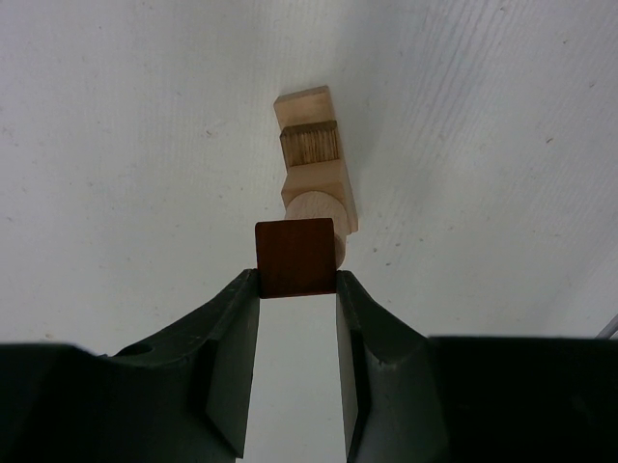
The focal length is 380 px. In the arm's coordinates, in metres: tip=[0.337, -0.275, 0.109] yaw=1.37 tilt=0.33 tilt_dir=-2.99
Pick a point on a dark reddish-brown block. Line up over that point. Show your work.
Dark reddish-brown block: pixel (294, 250)
Spot straight below the gripper: (294, 294)
Offset right in the picture ≈ 0.000 m
Offset up in the picture ≈ 0.016 m
Picture right, in the arm's axes = (cos(yaw), sin(yaw)) = (cos(1.37), sin(1.37)) = (0.199, 0.980)
Picture up, in the arm's axes = (-sin(yaw), cos(yaw)) = (-0.980, 0.199)
Move = offset right × picture right + offset up × picture up = 0.000 × (0.199, 0.980) + 0.016 × (-0.980, 0.199) = (-0.016, 0.003) m
Target = tip + move = (0.337, -0.275) + (-0.016, 0.003) = (0.321, -0.272) m
Length of the move = √((-0.016)² + 0.003²) = 0.016 m
Lined up before the move (within 0.02 m)? 0.016 < 0.02, so yes
